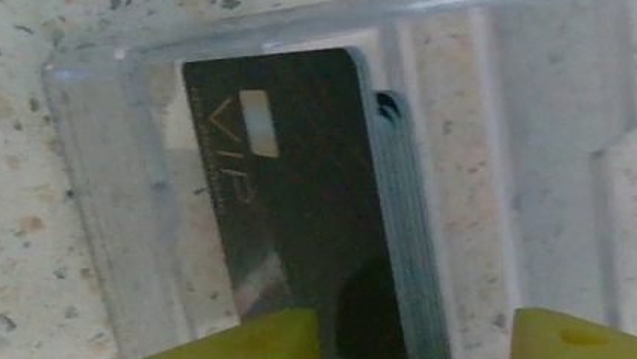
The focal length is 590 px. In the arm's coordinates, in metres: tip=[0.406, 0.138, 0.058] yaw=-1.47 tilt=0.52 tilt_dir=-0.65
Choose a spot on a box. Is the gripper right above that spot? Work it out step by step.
Box: at (624, 124)
Going straight down, the gripper lands at: (415, 337)
Gap right in the picture ~ 0.078 m
Gap up in the picture ~ 0.025 m
Picture right, in the arm's axes = (cos(yaw), sin(yaw)) = (cos(-1.47), sin(-1.47)) = (0.101, -0.995)
Picture up, in the arm's axes = (-sin(yaw), cos(yaw)) = (0.995, 0.101)
Move = gap right * picture right + gap up * picture up = 0.078 * (0.101, -0.995) + 0.025 * (0.995, 0.101) = (0.033, -0.075) m
Target = tip + move = (0.406, 0.138) + (0.033, -0.075) = (0.439, 0.063) m
Length of the move = sqrt(0.033**2 + (-0.075)**2) = 0.082 m
Lined up (within 0.02 m)? 0.082 >= 0.02, so no
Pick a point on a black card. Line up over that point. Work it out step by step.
Black card: at (280, 118)
Going straight down, the gripper lands at: (415, 337)
Gap right in the picture ~ -0.020 m
Gap up in the picture ~ 0.035 m
Picture right, in the arm's axes = (cos(yaw), sin(yaw)) = (cos(-1.47), sin(-1.47)) = (0.101, -0.995)
Picture up, in the arm's axes = (-sin(yaw), cos(yaw)) = (0.995, 0.101)
Move = gap right * picture right + gap up * picture up = -0.020 * (0.101, -0.995) + 0.035 * (0.995, 0.101) = (0.033, 0.023) m
Target = tip + move = (0.406, 0.138) + (0.033, 0.023) = (0.439, 0.161) m
Length of the move = sqrt(0.033**2 + 0.023**2) = 0.040 m
Already lined up (within 0.02 m)? 0.040 >= 0.02, so no
